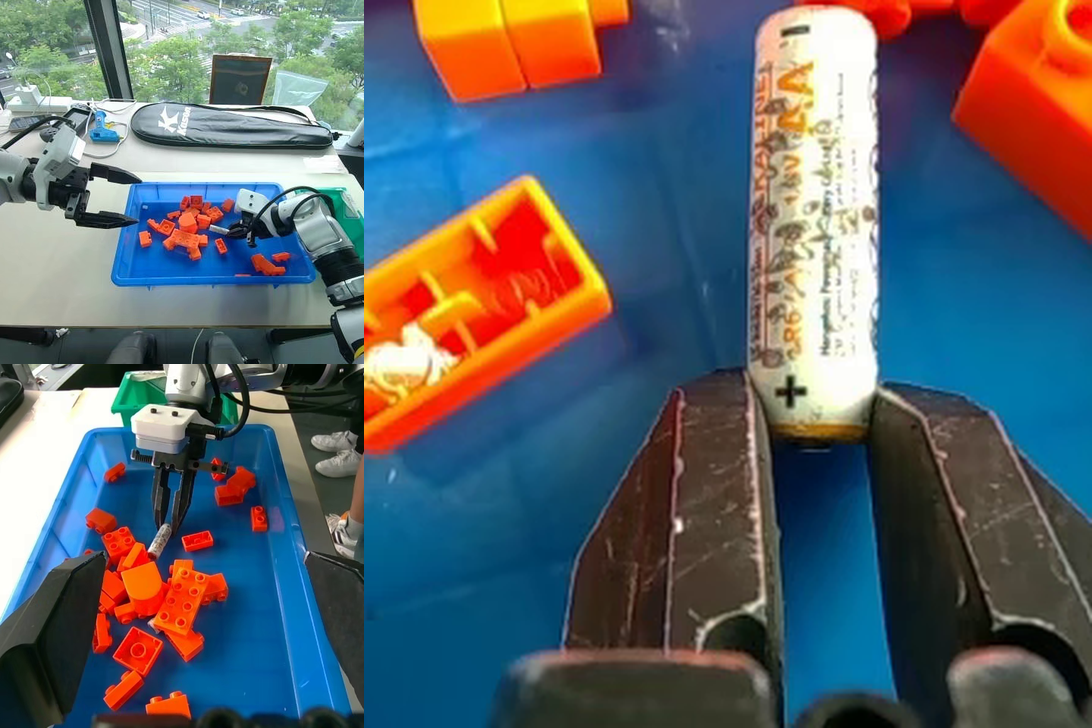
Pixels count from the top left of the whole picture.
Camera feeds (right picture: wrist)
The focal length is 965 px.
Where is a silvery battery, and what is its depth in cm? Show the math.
Location: (809, 216)
Edges: (813, 8), (813, 440)
Apparent size = 440 - 8 = 432 px
Actual size ~ 5.1 cm
Distance = focal length * actual size / apparent size = 965 * 5.1 / 432 = 11.4 cm
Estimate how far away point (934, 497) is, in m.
0.078
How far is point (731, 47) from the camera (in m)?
0.125
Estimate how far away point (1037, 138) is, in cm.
11.2
